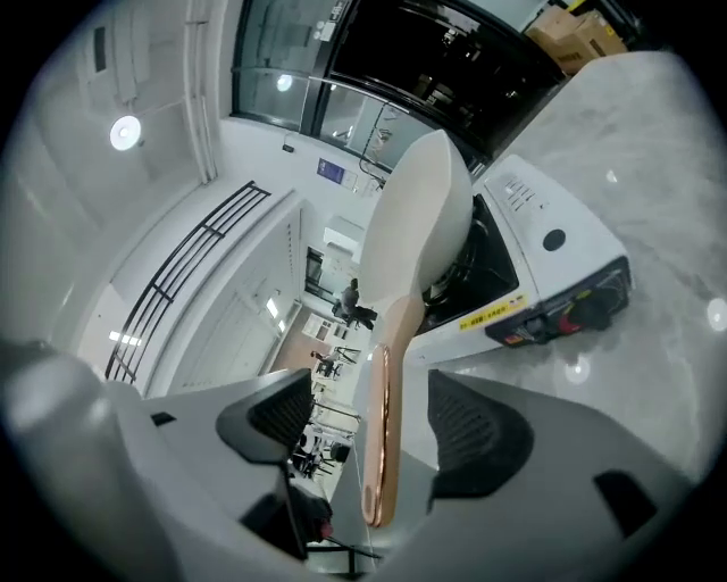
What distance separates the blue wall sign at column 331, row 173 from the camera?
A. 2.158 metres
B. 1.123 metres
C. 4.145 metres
A.
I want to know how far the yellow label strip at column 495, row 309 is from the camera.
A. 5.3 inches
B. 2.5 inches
A.
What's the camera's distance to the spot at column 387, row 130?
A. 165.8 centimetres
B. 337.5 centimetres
A.
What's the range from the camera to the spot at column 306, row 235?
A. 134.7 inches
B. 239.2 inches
A.
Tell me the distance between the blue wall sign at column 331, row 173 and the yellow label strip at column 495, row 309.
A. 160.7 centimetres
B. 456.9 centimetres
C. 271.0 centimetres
C.
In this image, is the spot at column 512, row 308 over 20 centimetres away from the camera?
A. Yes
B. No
B.
